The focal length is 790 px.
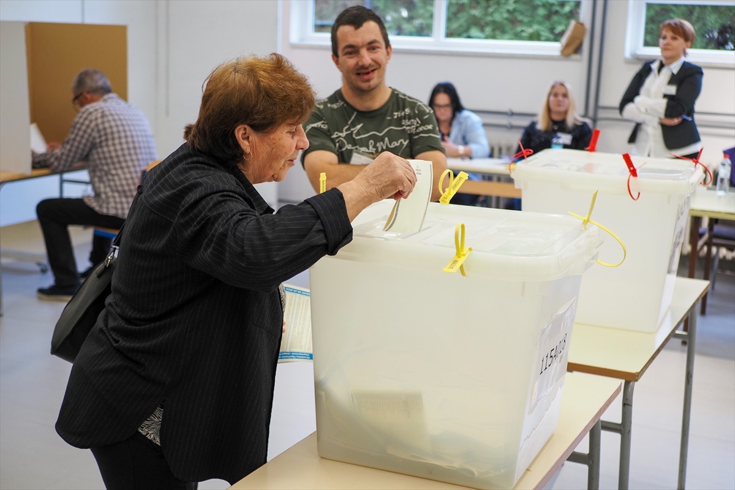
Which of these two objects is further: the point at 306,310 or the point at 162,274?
the point at 306,310

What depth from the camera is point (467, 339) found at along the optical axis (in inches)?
40.2

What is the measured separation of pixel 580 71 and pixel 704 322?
236 centimetres

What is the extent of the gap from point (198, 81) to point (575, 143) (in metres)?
2.56

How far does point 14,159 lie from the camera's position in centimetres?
412

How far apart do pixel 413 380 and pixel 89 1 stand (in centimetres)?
444

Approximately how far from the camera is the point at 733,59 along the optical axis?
17.9 feet

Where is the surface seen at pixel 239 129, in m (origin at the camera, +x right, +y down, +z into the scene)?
(-0.18, -0.16, 1.08)

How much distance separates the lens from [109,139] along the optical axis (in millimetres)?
4176

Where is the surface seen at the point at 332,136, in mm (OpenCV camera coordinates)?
(-105, -323, 2338)

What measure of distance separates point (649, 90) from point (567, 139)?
599mm

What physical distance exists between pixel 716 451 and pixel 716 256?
8.43 ft

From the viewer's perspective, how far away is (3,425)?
283cm

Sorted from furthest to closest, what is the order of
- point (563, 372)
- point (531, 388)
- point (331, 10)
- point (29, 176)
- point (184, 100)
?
point (331, 10)
point (184, 100)
point (29, 176)
point (563, 372)
point (531, 388)

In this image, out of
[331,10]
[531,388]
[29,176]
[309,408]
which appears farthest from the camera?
[331,10]

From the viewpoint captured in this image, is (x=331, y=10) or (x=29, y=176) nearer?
(x=29, y=176)

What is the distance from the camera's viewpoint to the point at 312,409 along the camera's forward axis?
304 centimetres

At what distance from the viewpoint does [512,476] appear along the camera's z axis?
42.6 inches

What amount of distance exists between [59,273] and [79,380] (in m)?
3.33

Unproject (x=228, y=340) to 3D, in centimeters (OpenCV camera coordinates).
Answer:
(-20, 14, 114)

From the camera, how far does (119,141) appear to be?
418cm

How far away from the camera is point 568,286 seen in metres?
1.12

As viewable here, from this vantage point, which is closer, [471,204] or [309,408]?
[309,408]
